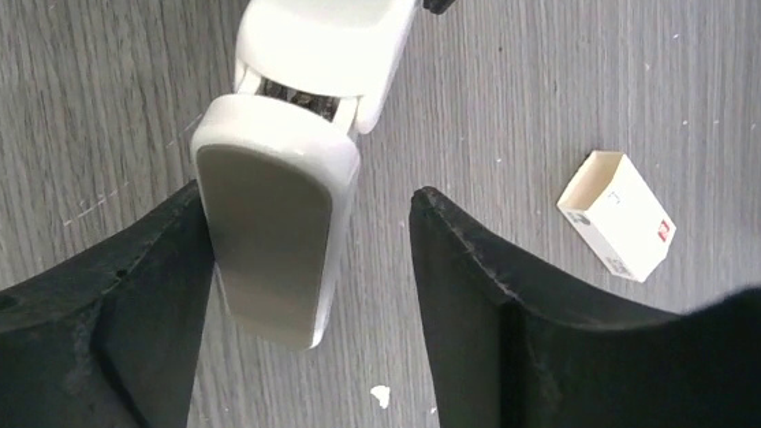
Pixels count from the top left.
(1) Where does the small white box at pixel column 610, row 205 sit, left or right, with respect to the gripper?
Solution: Right
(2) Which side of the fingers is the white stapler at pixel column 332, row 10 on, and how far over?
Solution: 0.5 cm right
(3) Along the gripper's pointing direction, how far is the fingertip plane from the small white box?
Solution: 4.6 cm
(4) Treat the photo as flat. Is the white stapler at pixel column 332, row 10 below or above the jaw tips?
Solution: Above
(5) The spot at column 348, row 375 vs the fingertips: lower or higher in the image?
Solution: Lower
